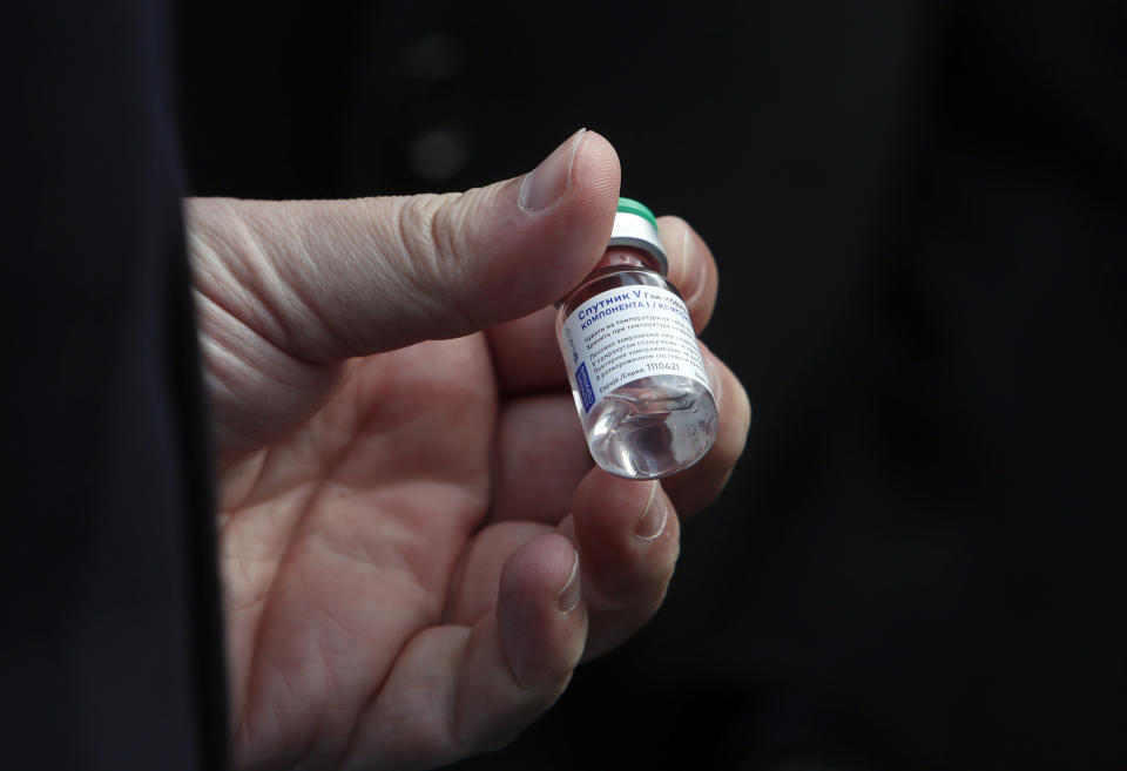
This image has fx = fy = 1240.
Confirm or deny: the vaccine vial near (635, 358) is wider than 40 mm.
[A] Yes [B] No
B
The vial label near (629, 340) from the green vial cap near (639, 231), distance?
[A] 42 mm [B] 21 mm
B
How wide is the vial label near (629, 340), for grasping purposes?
15 mm
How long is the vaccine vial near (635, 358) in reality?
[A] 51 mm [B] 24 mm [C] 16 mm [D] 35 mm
D
